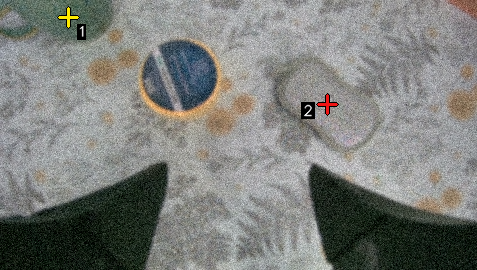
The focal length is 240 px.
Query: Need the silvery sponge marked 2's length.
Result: 0.159 m.
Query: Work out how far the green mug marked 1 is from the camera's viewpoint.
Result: 0.282 m.
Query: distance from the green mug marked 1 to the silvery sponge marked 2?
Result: 0.343 m.
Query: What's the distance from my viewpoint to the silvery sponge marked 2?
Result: 0.336 m.
